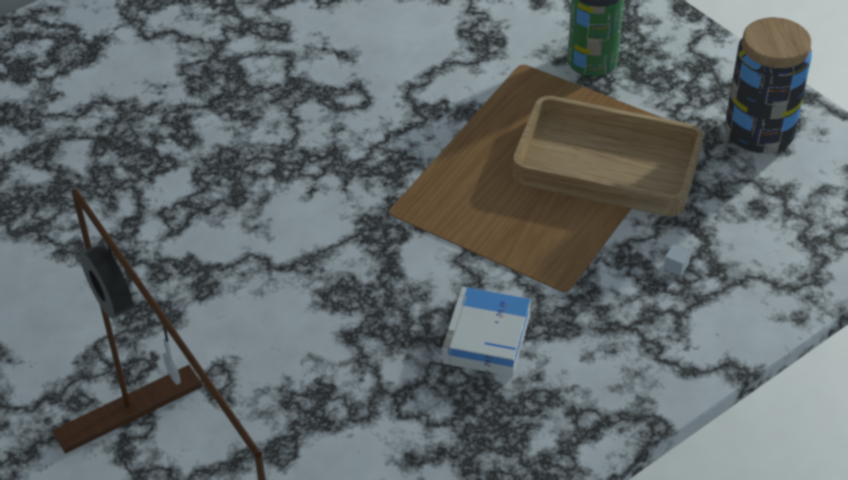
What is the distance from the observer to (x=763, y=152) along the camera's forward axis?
1.914 meters

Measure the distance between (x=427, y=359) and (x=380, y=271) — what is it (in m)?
0.141

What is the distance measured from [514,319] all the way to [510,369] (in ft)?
0.191

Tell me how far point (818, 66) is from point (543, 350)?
1.661m

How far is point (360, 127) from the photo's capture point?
77.37 inches

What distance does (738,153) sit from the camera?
1.924 meters

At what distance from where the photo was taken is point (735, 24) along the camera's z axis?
10.686 ft

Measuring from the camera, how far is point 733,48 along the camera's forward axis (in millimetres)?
2060

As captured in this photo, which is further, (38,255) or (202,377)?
(38,255)

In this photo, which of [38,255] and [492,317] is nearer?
[492,317]

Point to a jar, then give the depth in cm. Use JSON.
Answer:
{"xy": [768, 84], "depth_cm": 183.7}

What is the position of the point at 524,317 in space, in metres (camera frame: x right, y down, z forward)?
(0.109, 0.084, 1.708)

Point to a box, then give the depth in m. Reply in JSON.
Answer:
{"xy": [486, 331], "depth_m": 1.695}

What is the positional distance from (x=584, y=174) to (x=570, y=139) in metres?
0.063

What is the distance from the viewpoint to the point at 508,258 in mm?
1805

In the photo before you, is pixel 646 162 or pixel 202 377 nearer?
pixel 202 377

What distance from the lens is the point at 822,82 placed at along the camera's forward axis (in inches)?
123.18

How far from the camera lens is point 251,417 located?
1.657m

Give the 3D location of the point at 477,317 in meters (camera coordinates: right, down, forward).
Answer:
(0.058, 0.084, 1.709)
